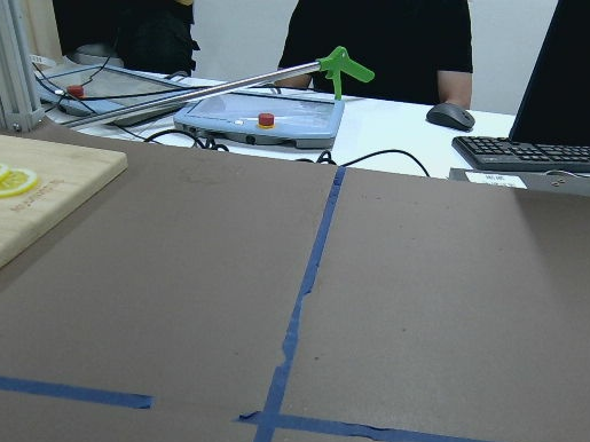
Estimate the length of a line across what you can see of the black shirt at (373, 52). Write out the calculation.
True size ≈ 49.8 cm
Endpoints: (283, 52), (471, 52)
Size in pixels = 471 - 283 = 188 px
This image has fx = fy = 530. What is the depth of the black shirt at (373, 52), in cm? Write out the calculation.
Distance = focal length × true size / size in pixels = 530 × 49.8 / 188 = 140.4 cm
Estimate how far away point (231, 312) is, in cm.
39.8
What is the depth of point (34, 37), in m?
1.20
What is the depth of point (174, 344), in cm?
36.4
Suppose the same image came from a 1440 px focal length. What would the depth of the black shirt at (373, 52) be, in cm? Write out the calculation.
Distance = focal length × true size / size in pixels = 1440 × 49.8 / 188 = 381.4 cm
